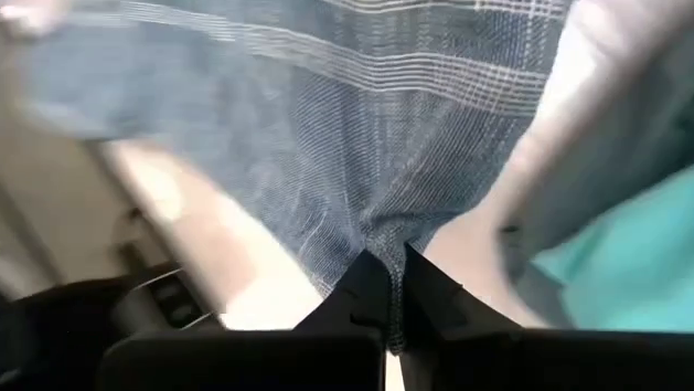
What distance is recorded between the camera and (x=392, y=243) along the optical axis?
0.10 metres

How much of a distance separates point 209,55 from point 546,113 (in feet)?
0.65

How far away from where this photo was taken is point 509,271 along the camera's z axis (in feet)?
0.66

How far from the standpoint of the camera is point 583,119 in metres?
0.18

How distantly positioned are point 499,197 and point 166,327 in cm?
22.4

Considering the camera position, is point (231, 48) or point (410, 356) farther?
point (231, 48)

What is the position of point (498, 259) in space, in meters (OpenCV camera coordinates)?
(0.086, 0.036, 0.203)

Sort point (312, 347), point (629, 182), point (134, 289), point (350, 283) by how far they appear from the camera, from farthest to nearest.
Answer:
1. point (134, 289)
2. point (629, 182)
3. point (350, 283)
4. point (312, 347)

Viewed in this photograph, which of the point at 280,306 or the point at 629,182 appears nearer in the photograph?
the point at 629,182

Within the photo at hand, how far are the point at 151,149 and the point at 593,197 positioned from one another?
0.30 m

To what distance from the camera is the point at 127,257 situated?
263mm

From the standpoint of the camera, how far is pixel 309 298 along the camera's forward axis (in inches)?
9.99

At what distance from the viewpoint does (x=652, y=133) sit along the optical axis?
155mm

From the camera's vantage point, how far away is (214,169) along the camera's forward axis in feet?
0.77

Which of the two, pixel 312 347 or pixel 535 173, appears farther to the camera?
pixel 535 173

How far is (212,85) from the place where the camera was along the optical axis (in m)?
0.23

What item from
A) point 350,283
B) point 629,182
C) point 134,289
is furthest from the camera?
point 134,289

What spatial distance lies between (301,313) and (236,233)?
76 mm

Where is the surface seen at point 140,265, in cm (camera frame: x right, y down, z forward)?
(-14.9, 5.1, 25.8)

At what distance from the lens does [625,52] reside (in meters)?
0.17

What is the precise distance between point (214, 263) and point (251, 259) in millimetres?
34

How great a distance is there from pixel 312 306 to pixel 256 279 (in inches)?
1.90

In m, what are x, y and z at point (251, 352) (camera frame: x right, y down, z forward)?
(-0.009, 0.015, 0.035)
